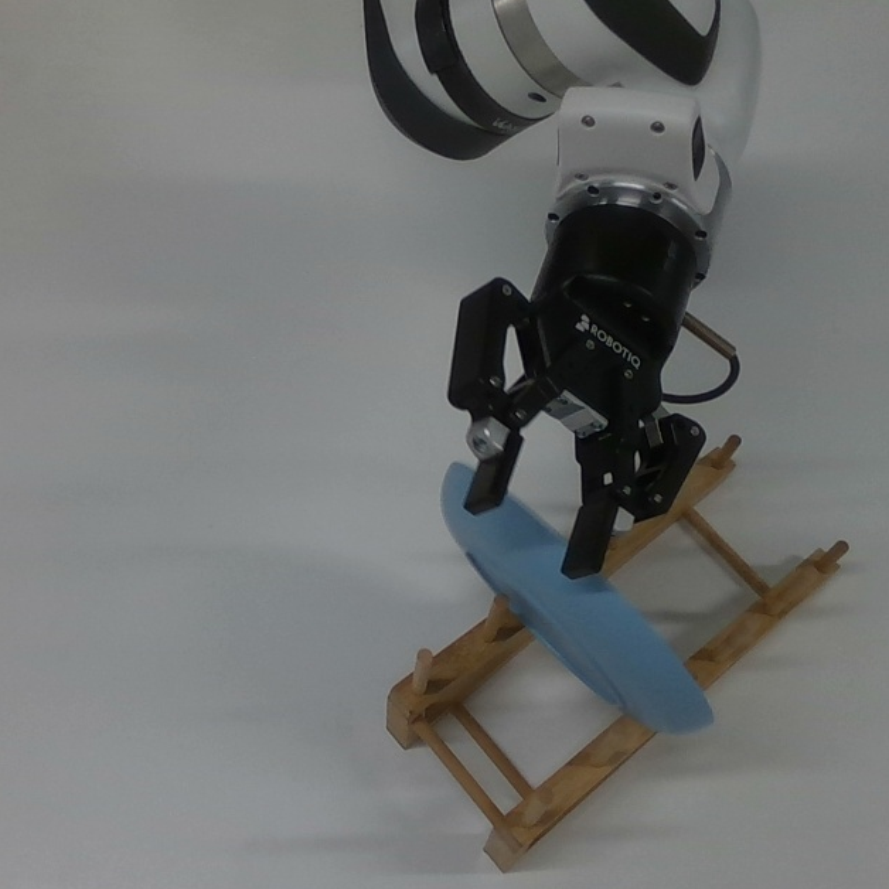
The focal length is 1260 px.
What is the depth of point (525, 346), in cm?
59.8
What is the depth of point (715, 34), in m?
0.67
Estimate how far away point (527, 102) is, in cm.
66.8
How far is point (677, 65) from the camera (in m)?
0.64
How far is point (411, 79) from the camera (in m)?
0.69
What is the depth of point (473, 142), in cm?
70.7
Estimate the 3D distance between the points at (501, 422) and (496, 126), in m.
0.21
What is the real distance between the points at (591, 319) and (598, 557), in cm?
11.8
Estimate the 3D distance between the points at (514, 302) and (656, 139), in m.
0.10
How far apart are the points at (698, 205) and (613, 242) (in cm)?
5.1
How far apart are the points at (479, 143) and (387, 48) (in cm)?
7.3
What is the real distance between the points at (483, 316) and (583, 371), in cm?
5.7
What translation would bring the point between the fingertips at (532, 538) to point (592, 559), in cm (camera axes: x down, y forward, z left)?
1.0, 0.1, -2.7
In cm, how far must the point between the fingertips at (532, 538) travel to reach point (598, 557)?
3.1
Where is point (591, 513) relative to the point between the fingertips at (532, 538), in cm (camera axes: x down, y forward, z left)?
-1.0, 2.4, -2.9
